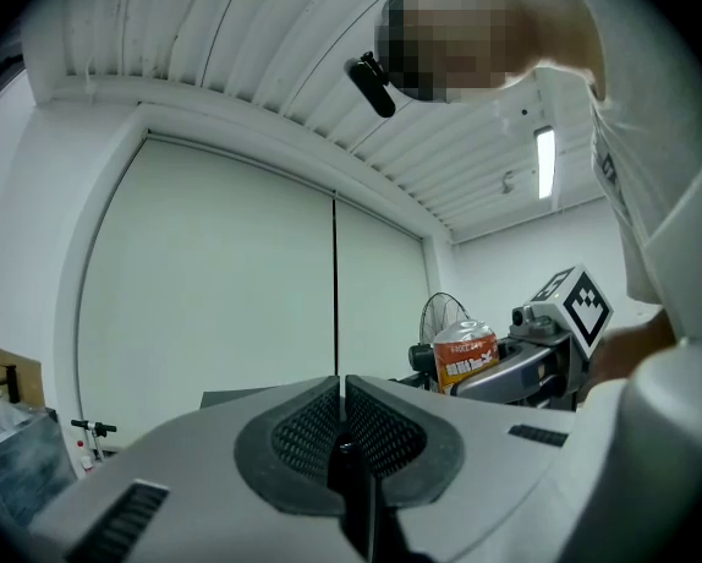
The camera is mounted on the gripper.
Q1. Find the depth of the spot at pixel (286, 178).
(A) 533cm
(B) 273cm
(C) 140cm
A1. C

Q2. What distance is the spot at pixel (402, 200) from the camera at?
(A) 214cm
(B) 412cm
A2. A

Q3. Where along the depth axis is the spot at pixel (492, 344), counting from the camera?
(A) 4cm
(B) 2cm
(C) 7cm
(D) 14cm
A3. D

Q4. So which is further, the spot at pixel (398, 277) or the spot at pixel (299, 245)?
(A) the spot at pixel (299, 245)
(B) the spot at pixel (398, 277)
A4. B

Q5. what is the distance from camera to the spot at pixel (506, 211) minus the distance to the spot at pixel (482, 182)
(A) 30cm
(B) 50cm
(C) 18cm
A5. B

